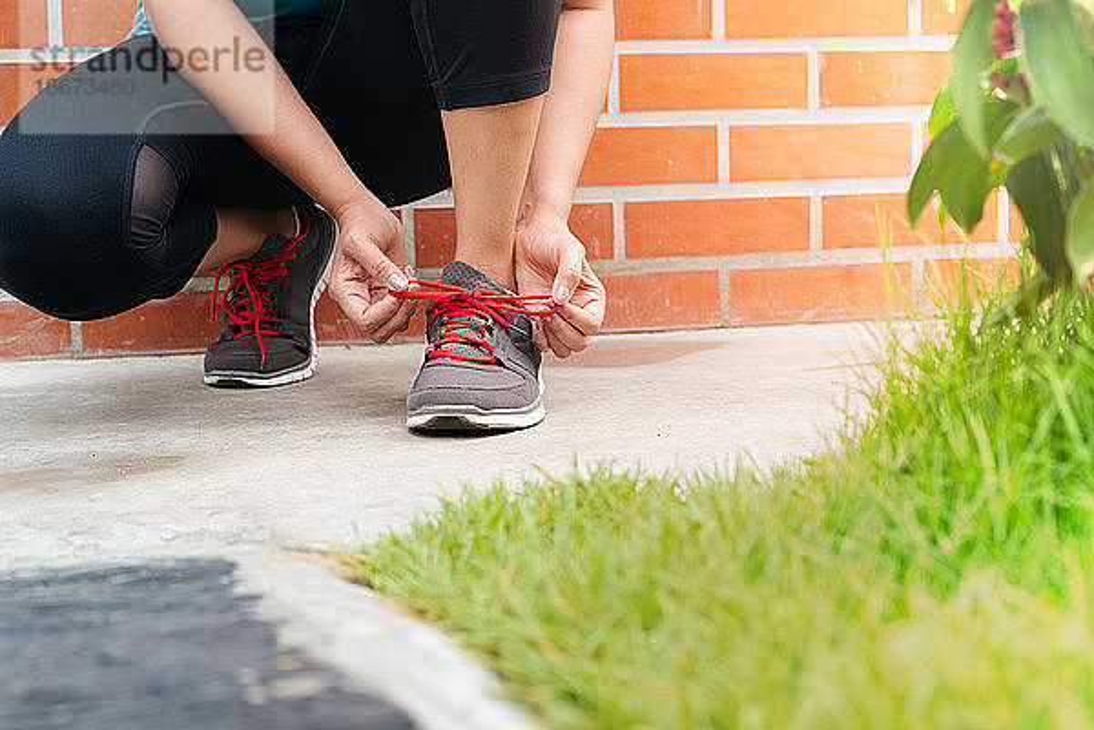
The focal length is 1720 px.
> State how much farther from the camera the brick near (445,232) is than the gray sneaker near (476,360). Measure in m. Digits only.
0.39
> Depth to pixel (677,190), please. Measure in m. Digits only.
1.67
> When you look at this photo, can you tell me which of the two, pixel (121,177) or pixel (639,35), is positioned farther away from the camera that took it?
pixel (639,35)
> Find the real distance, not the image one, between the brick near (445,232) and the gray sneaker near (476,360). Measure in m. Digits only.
0.41
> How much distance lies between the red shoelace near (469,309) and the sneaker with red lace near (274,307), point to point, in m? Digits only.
0.25
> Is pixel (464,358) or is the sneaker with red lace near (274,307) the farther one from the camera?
sneaker with red lace near (274,307)
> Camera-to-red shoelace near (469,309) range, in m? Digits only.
1.26
